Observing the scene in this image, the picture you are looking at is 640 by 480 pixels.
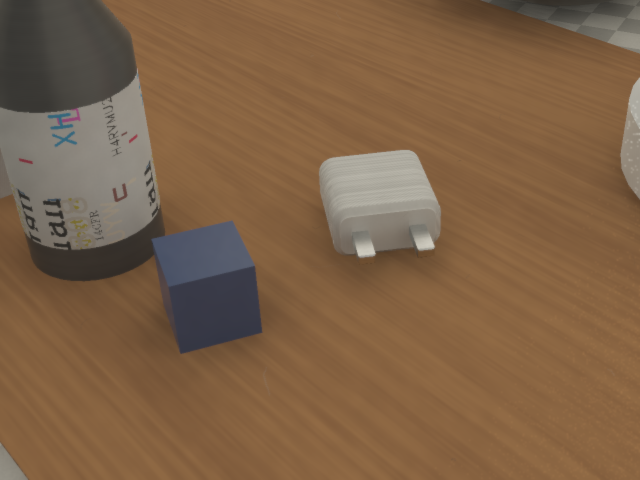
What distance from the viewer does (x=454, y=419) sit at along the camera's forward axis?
0.289 metres

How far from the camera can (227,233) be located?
12.83 inches

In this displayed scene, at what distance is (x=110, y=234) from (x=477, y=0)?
31.9cm

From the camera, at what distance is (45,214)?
0.340m

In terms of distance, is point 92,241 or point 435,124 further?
point 435,124

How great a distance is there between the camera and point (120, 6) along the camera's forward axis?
0.592m

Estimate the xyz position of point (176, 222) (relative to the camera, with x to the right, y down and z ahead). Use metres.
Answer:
(-0.059, -0.007, 0.386)

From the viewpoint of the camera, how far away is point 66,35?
309 mm

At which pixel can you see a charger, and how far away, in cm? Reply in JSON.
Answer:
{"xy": [379, 204], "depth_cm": 35.0}

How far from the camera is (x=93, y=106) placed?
0.319 m

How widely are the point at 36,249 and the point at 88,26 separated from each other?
0.092m

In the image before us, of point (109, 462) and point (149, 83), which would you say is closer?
point (109, 462)

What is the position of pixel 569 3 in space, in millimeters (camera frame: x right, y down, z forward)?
(145, -137, 540)

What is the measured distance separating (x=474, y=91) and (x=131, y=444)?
0.268m

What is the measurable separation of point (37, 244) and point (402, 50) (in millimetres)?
248

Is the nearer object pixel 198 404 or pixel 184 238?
pixel 198 404

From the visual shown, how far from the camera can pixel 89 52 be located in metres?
0.313

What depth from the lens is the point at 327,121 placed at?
453 millimetres
